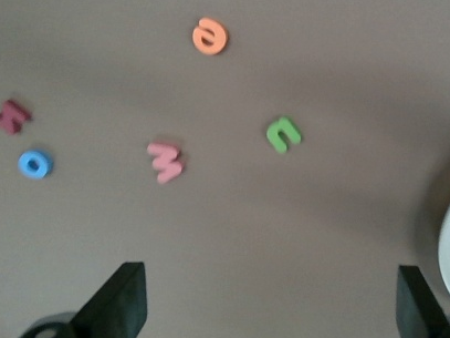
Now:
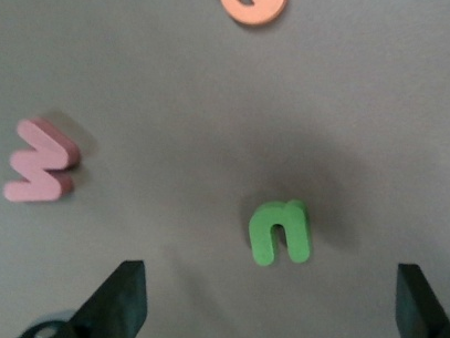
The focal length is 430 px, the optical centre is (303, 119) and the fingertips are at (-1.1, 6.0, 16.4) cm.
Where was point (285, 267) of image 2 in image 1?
[294, 148]
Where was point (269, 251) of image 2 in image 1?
[282, 144]
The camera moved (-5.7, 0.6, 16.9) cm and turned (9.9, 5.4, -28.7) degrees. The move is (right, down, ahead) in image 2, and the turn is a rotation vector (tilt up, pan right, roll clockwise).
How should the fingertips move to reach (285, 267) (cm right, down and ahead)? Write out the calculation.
Match in image 1: (294, 148)
Lens distortion: small
Without the rotation = (294, 148) rotated by (-9.9, -5.4, 28.7) degrees = (222, 203)
Shift in y = 203 - 267 = -64 px
Pixels from centre = 203 - 119 = 84 px
Depth = (focal length × move down - pixels from centre × move ahead) / shift = (430 × 0.6 - 84 × 16.9) / (-64) = (258 - 1419.6) / (-64) = -1161.6 / (-64) = 18.1 cm
Right of the camera = (x - centre x) × depth / focal length = (285 - 303) × 18.1 / 430 = -0.8 cm
Down from the camera = (y - centre y) × depth / focal length = (267 - 119) × 18.1 / 430 = 6.2 cm
From the fingertips = (right, down, depth) - fingertips = (-0.8, 6.2, 18.1) - (-1.1, 6.0, 16.4) = (0.3, 0.2, 1.7) cm
Between the fingers? no
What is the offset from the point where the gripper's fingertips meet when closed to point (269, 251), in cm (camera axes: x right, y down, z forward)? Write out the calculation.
Match in image 1: (282, 144)
Lens distortion: small
Without the rotation = (282, 144) rotated by (-9.9, -5.4, 28.7) degrees = (213, 194)
Shift in y = 194 - 251 = -57 px
Pixels from centre = 194 - 119 = 75 px
Depth = (focal length × move down - pixels from centre × move ahead) / shift = (430 × 0.6 - 75 × 16.9) / (-57) = (258 - 1267.5) / (-57) = -1009.5 / (-57) = 17.7 cm
Right of the camera = (x - centre x) × depth / focal length = (269 - 303) × 17.7 / 430 = -1.4 cm
Down from the camera = (y - centre y) × depth / focal length = (251 - 119) × 17.7 / 430 = 5.4 cm
From the fingertips = (right, down, depth) - fingertips = (-1.4, 5.4, 17.7) - (-1.1, 6.0, 16.4) = (-0.3, -0.6, 1.3) cm
Between the fingers? maybe
